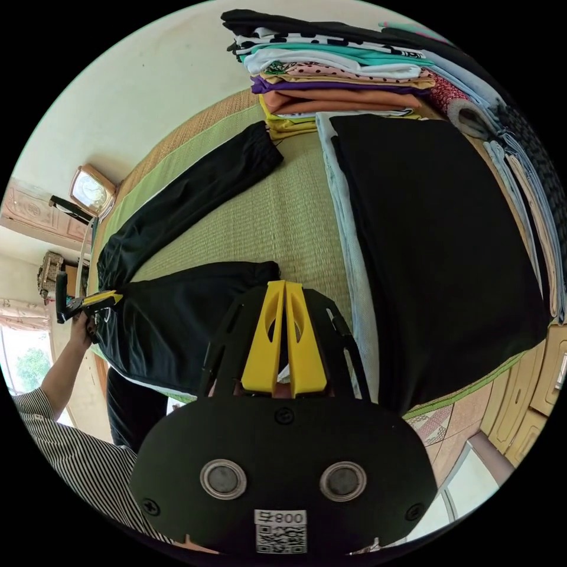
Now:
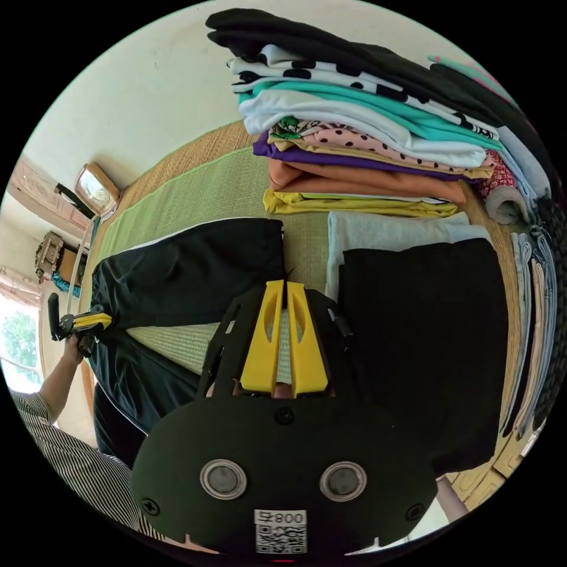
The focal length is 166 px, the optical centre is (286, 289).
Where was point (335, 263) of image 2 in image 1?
[327, 138]
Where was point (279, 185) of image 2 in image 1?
[274, 107]
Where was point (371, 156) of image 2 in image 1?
[336, 79]
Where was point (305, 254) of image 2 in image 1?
[304, 156]
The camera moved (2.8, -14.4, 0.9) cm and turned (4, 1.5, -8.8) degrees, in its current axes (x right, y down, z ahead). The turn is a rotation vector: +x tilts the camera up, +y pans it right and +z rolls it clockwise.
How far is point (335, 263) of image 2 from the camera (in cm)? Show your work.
Same point in image 1: (327, 138)
Lens distortion: too large to triangulate
Depth by eye ≈ 16.2 cm
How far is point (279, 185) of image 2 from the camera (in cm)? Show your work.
Same point in image 1: (274, 107)
Lens distortion: too large to triangulate
Depth by eye ≈ 17.1 cm
